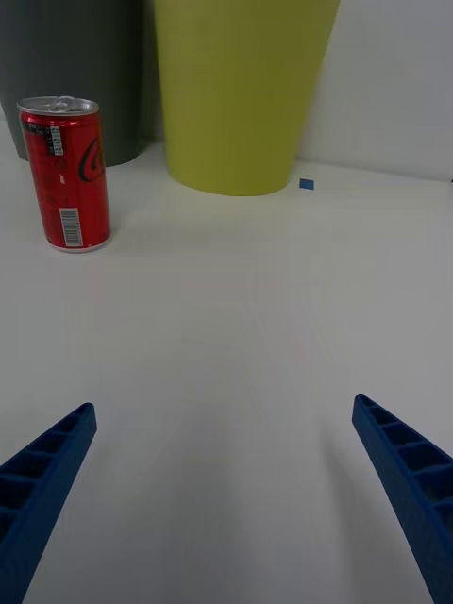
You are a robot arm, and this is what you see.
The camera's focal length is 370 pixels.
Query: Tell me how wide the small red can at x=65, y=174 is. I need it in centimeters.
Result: My estimate is 5.0 cm.
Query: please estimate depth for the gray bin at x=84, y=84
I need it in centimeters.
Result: Looks like 39.5 cm.
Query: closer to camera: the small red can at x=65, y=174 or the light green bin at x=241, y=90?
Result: Going with the small red can.
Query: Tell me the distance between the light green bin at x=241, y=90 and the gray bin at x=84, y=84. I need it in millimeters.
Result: They're about 175 mm apart.
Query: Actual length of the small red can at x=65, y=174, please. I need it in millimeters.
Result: close to 109 mm
